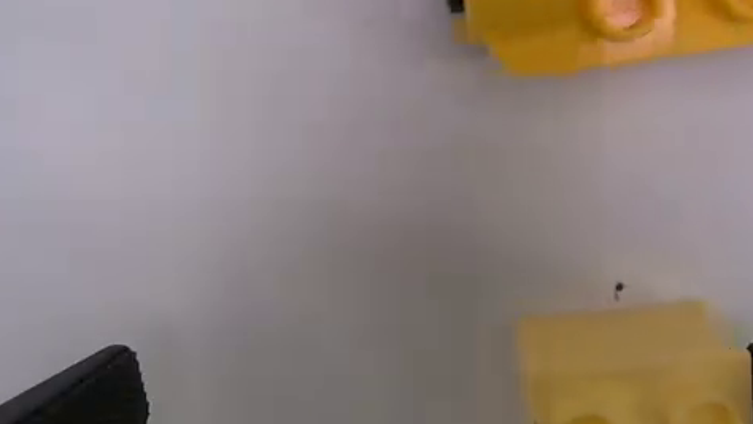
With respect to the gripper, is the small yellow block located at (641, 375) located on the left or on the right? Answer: Right
